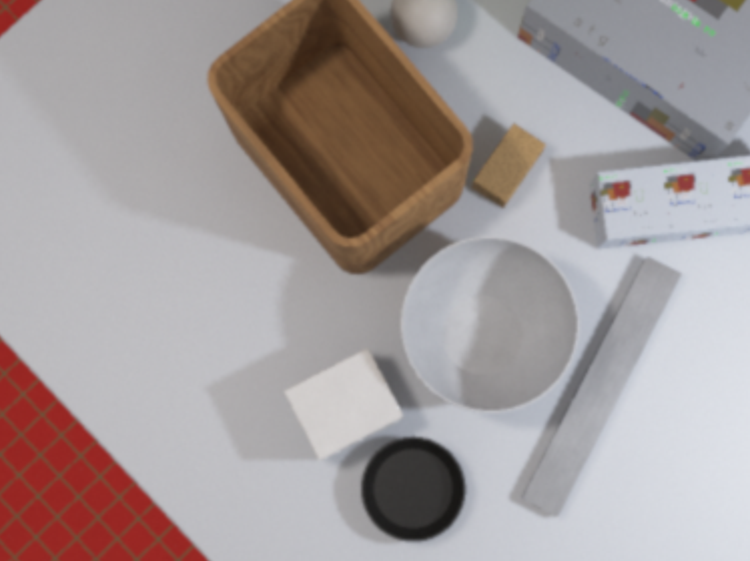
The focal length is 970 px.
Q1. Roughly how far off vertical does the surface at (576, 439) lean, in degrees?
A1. 90

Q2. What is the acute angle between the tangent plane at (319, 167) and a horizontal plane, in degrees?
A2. 0

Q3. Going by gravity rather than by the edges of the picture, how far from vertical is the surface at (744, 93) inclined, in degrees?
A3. 90

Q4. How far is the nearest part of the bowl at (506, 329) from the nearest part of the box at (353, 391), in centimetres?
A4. 2.5

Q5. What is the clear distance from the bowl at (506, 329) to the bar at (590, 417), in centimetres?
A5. 3.6

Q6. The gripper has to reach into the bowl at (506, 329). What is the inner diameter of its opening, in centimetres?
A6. 13.4

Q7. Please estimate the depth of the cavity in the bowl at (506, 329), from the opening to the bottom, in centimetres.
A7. 6.8

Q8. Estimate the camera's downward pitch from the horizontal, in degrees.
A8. 79

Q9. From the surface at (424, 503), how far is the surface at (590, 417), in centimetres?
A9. 15.5

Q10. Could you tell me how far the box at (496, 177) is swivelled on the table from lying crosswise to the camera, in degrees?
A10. 55

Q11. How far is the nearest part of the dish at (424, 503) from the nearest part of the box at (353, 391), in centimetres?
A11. 1.2

